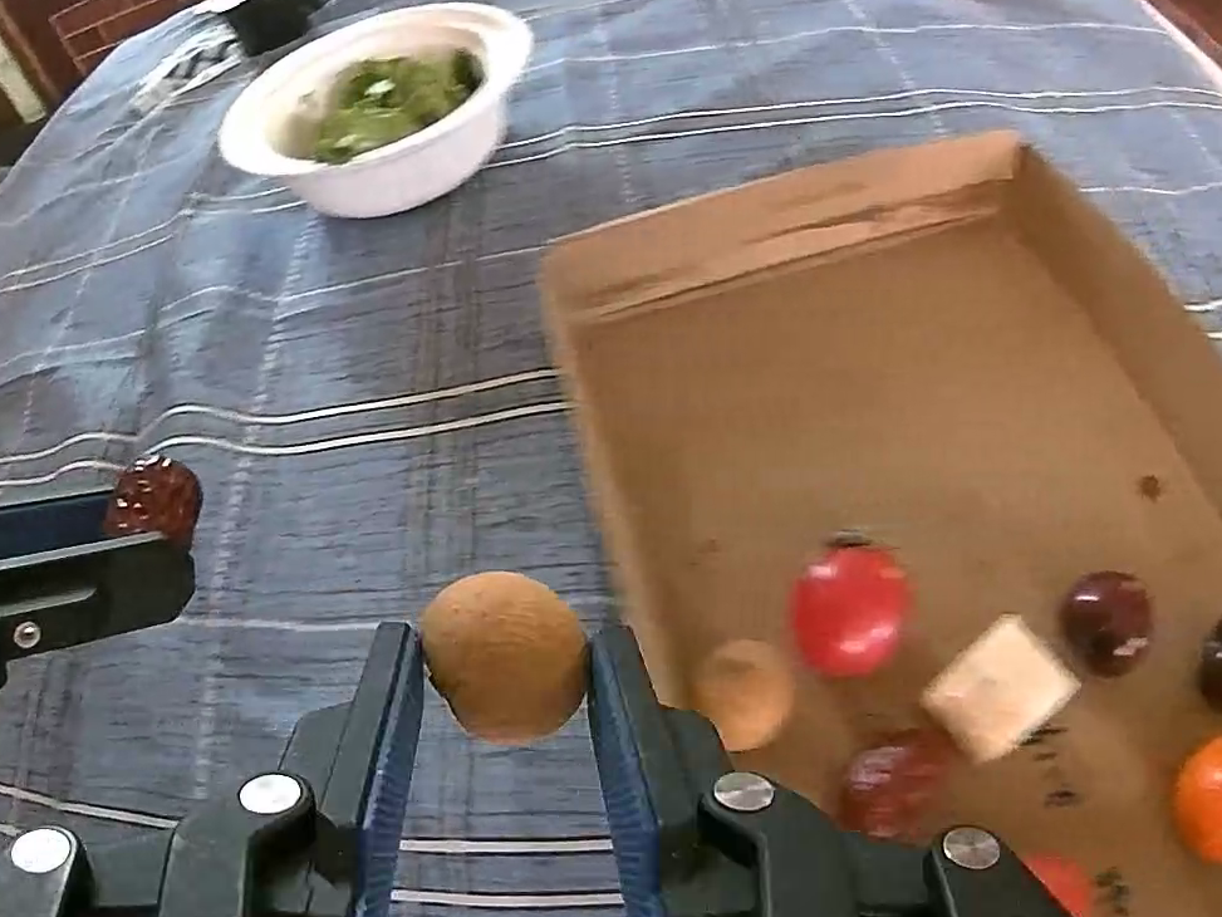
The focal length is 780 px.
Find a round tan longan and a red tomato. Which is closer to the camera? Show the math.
Round tan longan: at (505, 671), depth ≈ 11.2 cm
Red tomato: at (849, 616), depth ≈ 17.3 cm
Comparison: 11.2 < 17.3
Closer to the camera: round tan longan
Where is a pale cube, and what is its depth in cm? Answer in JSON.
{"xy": [999, 687], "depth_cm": 14.9}
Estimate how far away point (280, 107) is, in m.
0.363
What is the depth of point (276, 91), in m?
0.364
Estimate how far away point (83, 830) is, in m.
0.213
